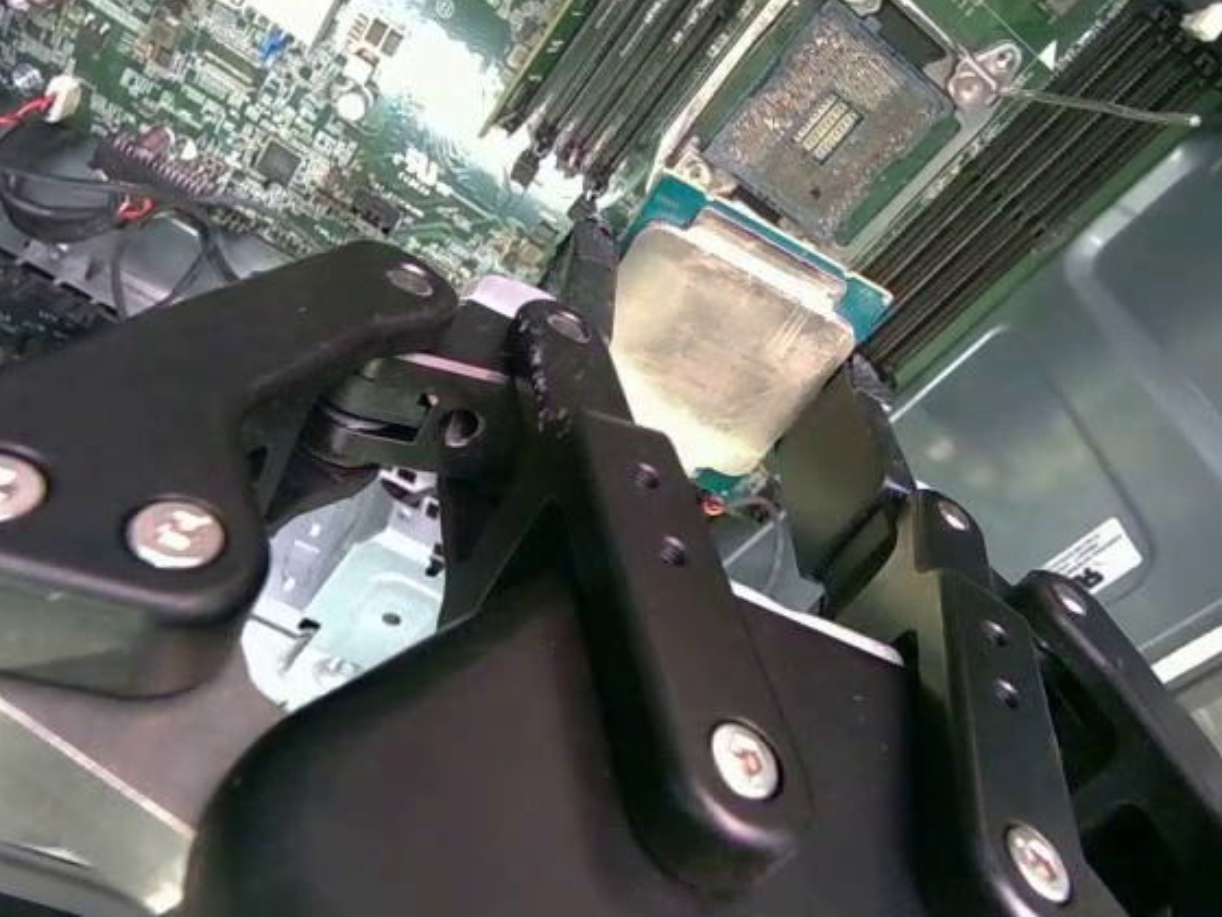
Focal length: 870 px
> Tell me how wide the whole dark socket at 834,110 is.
5.7 cm.
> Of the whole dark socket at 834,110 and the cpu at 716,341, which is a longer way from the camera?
The whole dark socket.
